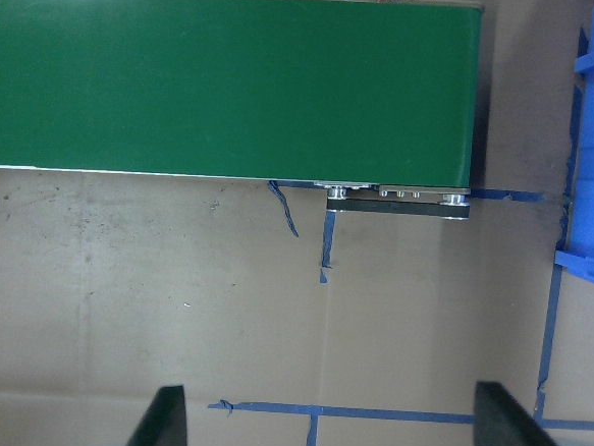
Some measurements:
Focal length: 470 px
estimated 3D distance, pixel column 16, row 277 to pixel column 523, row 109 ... 0.54 m
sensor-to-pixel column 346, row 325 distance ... 0.49 m
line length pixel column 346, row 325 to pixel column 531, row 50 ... 0.33 m
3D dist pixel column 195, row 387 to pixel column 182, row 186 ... 0.21 m
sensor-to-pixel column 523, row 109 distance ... 0.47 m
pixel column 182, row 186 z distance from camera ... 0.48 m
